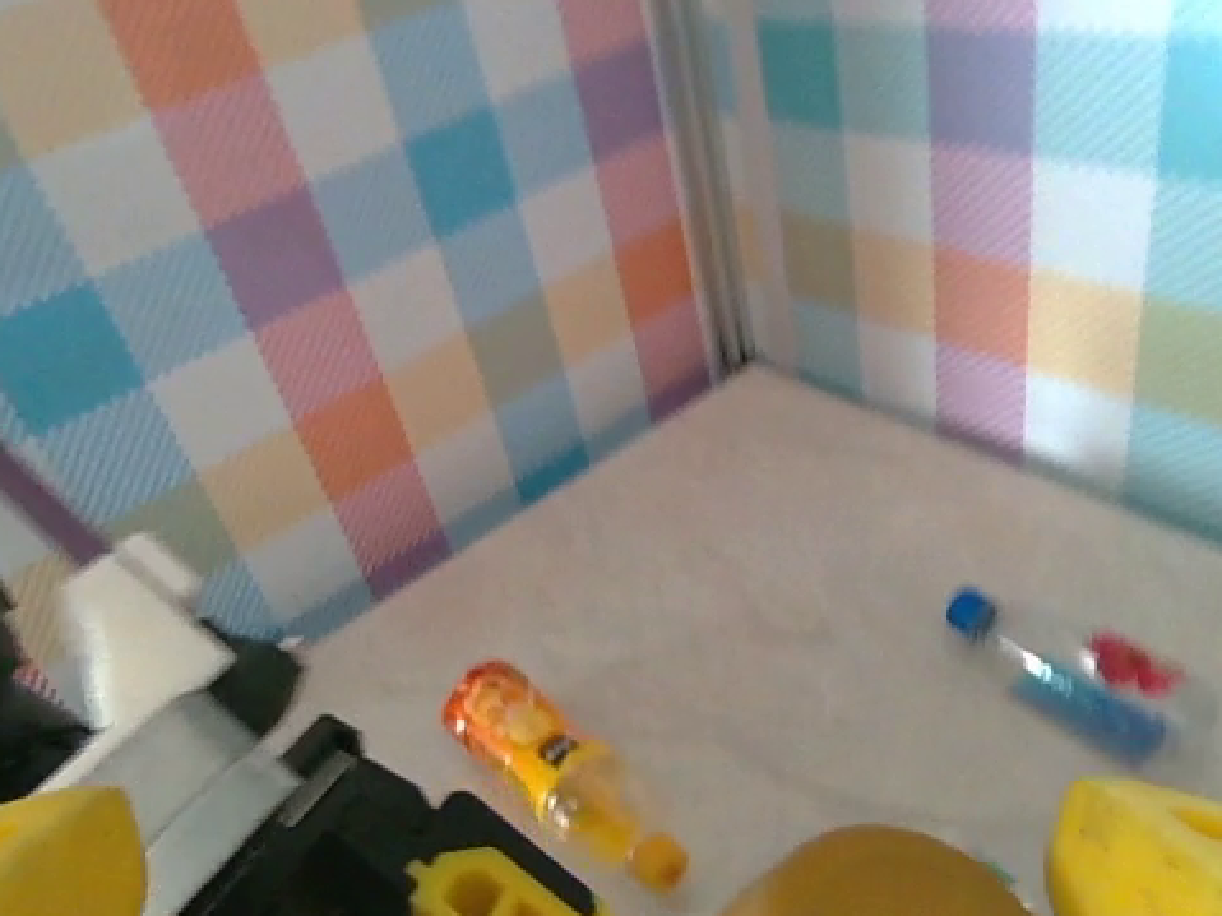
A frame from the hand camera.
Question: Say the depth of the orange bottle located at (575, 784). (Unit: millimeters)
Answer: Around 605 millimeters.

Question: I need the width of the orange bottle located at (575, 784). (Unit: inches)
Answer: Approximately 2.3 inches.

